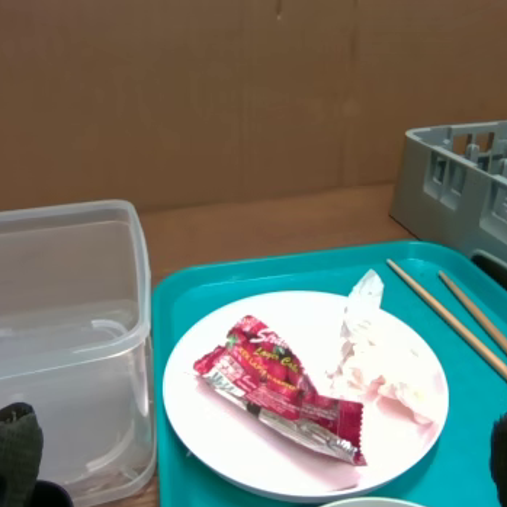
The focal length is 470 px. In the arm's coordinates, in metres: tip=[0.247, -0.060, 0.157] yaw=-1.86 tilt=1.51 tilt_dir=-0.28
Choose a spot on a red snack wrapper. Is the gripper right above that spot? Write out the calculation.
Red snack wrapper: at (253, 371)
Spot straight below the gripper: below the image
Gap right in the image ≈ -0.011 m
Gap up in the image ≈ 0.177 m
Image right, in the arm's axes = (cos(yaw), sin(yaw)) = (cos(-1.86), sin(-1.86)) = (-0.285, -0.958)
Image up, in the arm's axes = (-sin(yaw), cos(yaw)) = (0.958, -0.285)
Move = gap right × image right + gap up × image up = -0.011 × (-0.285, -0.958) + 0.177 × (0.958, -0.285) = (0.173, -0.040) m
New position = tip + move = (0.247, -0.060) + (0.173, -0.040) = (0.420, -0.100) m
Distance to move = √(0.173² + (-0.040)²) = 0.178 m
Lined up (within 0.02 m)? 0.178 ≥ 0.02, so no
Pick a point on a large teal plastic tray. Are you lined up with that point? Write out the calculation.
Large teal plastic tray: at (446, 484)
Spot straight below the gripper: below the image
Gap right in the image ≈ 0.101 m
Gap up in the image ≈ 0.103 m
Image right, in the arm's axes = (cos(yaw), sin(yaw)) = (cos(-1.86), sin(-1.86)) = (-0.285, -0.958)
Image up, in the arm's axes = (-sin(yaw), cos(yaw)) = (0.958, -0.285)
Move = gap right × image right + gap up × image up = 0.101 × (-0.285, -0.958) + 0.103 × (0.958, -0.285) = (0.070, -0.126) m
New position = tip + move = (0.247, -0.060) + (0.070, -0.126) = (0.317, -0.186) m
Distance to move = √(0.070² + (-0.126)²) = 0.144 m
Lined up (within 0.02 m)? 0.144 ≥ 0.02, so no
